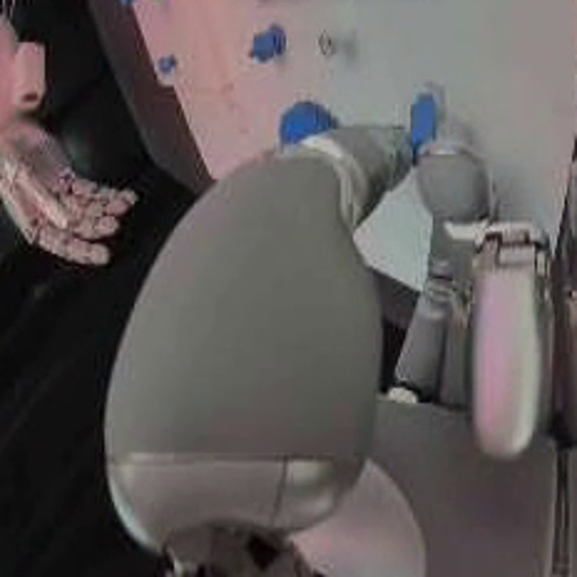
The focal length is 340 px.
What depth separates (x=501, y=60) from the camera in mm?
91

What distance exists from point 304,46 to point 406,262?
0.130 metres

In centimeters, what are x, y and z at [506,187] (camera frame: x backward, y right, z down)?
(-12.2, 9.4, -3.3)

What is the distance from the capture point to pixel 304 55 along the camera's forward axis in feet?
0.557

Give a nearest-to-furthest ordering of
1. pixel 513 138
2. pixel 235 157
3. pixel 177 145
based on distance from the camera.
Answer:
pixel 513 138
pixel 235 157
pixel 177 145

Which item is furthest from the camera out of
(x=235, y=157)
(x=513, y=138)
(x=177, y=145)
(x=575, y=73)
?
(x=177, y=145)

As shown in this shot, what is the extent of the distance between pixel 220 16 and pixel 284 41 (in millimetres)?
67

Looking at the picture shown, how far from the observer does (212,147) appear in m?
0.368

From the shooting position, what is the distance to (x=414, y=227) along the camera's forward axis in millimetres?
188

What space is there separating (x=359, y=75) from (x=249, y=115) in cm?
13.1

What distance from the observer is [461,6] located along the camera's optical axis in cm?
8.9

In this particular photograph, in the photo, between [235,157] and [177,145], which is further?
[177,145]

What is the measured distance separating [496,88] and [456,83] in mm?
18

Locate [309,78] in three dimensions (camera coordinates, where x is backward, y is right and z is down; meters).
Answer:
(-0.178, 0.009, -0.096)

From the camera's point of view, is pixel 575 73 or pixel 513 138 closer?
pixel 575 73

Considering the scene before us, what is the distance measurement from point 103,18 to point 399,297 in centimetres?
57.4

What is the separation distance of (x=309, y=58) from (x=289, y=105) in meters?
0.044

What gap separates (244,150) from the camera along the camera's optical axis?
306 millimetres

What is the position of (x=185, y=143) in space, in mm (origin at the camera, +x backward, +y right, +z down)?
(-440, -147, -152)

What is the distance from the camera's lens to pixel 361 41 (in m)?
0.134

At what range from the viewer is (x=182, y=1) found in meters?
0.218

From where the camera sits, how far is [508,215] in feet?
0.420
